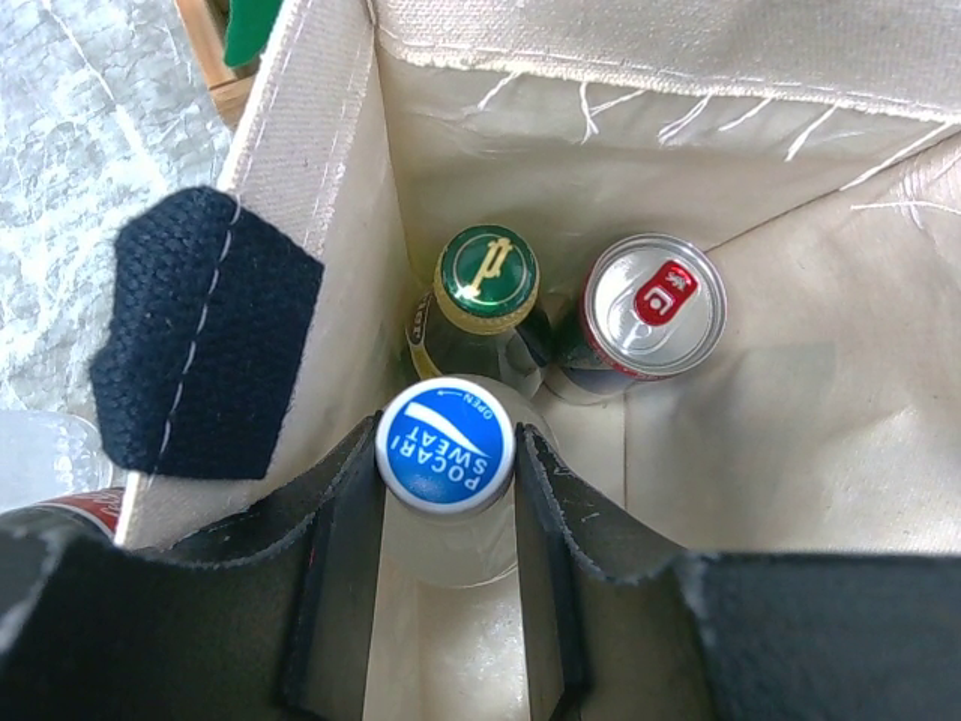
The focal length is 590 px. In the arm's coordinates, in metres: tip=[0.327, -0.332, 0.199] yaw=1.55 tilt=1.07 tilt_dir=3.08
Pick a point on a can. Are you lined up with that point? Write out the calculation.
Can: pixel (649, 316)
Going straight down, the gripper lands at: (455, 434)
Offset right in the image ≈ 0.069 m
Offset up in the image ≈ 0.045 m
Image right, in the arm's axes = (cos(yaw), sin(yaw)) = (cos(1.55), sin(1.55)) = (0.021, 1.000)
Image up, in the arm's axes = (-sin(yaw), cos(yaw)) = (-1.000, 0.021)
Move = offset right × image right + offset up × image up = 0.069 × (0.021, 1.000) + 0.045 × (-1.000, 0.021) = (-0.044, 0.070) m
Goal = tip + move = (0.327, -0.332) + (-0.044, 0.070) = (0.283, -0.262) m
Length of the move = √((-0.044)² + 0.070²) = 0.083 m
Lined up (within 0.02 m)? 0.083 ≥ 0.02, so no
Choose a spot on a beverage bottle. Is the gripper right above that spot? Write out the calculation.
Beverage bottle: pixel (445, 431)
Going straight down, the gripper lands at: (455, 434)
Offset right in the image ≈ -0.002 m
Offset up in the image ≈ -0.001 m
Image right, in the arm's axes = (cos(yaw), sin(yaw)) = (cos(1.55), sin(1.55)) = (0.021, 1.000)
Image up, in the arm's axes = (-sin(yaw), cos(yaw)) = (-1.000, 0.021)
Move = offset right × image right + offset up × image up = -0.002 × (0.021, 1.000) + (-0.001) × (-1.000, 0.021) = (0.001, -0.002) m
Goal = tip + move = (0.327, -0.332) + (0.001, -0.002) = (0.328, -0.334) m
Length of the move = √(0.001² + (-0.002)²) = 0.002 m
Lined up (within 0.02 m)? 0.002 < 0.02, so yes
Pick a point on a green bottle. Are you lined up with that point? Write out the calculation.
Green bottle: pixel (478, 323)
Going straight down, the gripper lands at: (455, 434)
Offset right in the image ≈ 0.005 m
Offset up in the image ≈ 0.029 m
Image right, in the arm's axes = (cos(yaw), sin(yaw)) = (cos(1.55), sin(1.55)) = (0.021, 1.000)
Image up, in the arm's axes = (-sin(yaw), cos(yaw)) = (-1.000, 0.021)
Move = offset right × image right + offset up × image up = 0.005 × (0.021, 1.000) + 0.029 × (-1.000, 0.021) = (-0.029, 0.006) m
Goal = tip + move = (0.327, -0.332) + (-0.029, 0.006) = (0.298, -0.326) m
Length of the move = √((-0.029)² + 0.006²) = 0.030 m
Lined up (within 0.02 m)? 0.030 ≥ 0.02, so no
